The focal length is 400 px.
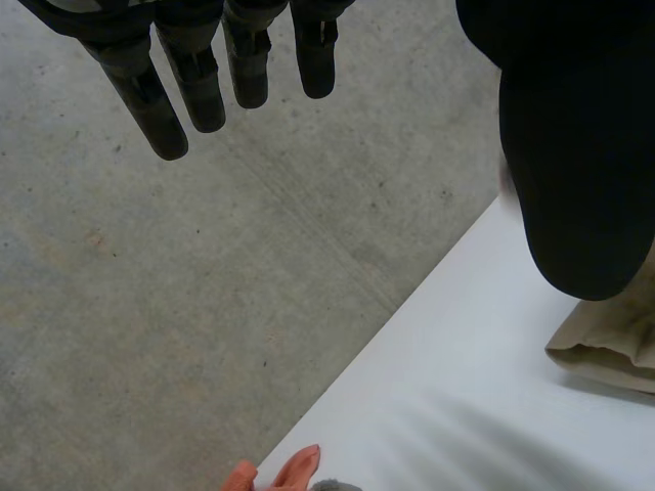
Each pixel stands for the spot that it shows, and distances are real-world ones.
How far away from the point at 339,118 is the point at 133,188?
347 mm

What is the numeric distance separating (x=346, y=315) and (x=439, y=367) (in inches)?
9.92

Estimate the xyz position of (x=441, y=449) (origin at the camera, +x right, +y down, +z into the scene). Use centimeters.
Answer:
(9.1, 16.1, 32.0)

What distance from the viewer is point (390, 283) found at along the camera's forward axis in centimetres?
67.7

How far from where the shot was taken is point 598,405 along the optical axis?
245mm

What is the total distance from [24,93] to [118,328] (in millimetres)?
368

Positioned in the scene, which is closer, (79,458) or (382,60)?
(79,458)

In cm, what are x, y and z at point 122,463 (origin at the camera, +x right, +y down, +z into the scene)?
(-29.3, 30.5, 56.5)

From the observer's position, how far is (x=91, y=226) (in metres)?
0.58

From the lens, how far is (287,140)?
659 millimetres

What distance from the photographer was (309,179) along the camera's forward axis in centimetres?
66.2

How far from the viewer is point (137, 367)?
0.58 meters

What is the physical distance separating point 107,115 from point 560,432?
67.3 centimetres

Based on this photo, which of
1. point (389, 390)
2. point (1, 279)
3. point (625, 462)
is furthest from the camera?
point (1, 279)

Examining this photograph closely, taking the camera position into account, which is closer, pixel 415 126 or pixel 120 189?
pixel 120 189

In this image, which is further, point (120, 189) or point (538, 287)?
point (120, 189)

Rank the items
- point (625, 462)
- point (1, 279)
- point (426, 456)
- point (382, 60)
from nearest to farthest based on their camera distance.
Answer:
point (625, 462), point (426, 456), point (1, 279), point (382, 60)

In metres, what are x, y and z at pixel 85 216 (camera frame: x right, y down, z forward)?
(-0.355, -0.048, 0.582)

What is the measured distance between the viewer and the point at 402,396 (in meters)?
0.43

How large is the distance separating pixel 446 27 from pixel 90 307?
771mm

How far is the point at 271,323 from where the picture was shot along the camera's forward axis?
0.63 meters

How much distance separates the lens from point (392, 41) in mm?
716

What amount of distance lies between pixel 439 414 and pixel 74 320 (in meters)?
0.51
